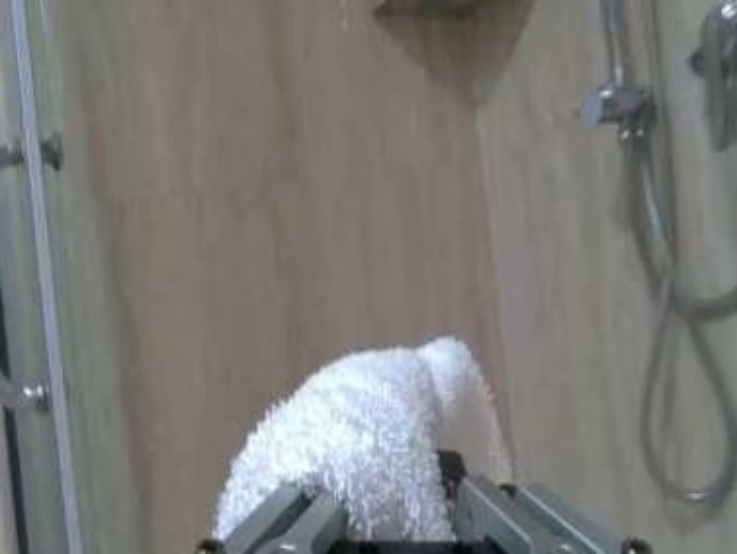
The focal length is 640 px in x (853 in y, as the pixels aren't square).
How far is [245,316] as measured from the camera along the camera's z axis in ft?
3.36

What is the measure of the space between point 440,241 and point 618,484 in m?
0.44

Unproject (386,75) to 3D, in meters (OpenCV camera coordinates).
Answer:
(0.033, -0.281, 1.179)

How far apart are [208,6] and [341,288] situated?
412mm

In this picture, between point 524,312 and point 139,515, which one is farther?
point 524,312

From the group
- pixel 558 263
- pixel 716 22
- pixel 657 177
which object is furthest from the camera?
pixel 558 263

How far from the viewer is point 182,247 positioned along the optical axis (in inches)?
38.79

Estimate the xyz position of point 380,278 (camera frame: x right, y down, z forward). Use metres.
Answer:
(0.022, 0.002, 1.146)

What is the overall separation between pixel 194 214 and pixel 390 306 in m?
0.36

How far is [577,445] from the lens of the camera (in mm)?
1086

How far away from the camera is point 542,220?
3.702ft

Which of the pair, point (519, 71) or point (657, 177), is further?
point (519, 71)

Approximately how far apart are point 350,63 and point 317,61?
6.6 cm

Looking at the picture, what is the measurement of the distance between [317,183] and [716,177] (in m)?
0.61

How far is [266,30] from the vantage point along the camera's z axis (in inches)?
42.28

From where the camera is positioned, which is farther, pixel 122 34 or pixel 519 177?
pixel 519 177

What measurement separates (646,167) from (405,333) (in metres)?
0.44

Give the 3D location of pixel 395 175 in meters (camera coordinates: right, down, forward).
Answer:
(0.051, -0.141, 1.176)

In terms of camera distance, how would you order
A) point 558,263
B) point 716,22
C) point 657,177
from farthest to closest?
point 558,263, point 657,177, point 716,22

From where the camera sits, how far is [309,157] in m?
1.10

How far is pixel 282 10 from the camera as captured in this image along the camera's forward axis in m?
1.09

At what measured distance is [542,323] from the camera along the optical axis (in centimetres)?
114.1

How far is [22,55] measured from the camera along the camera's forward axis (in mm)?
478
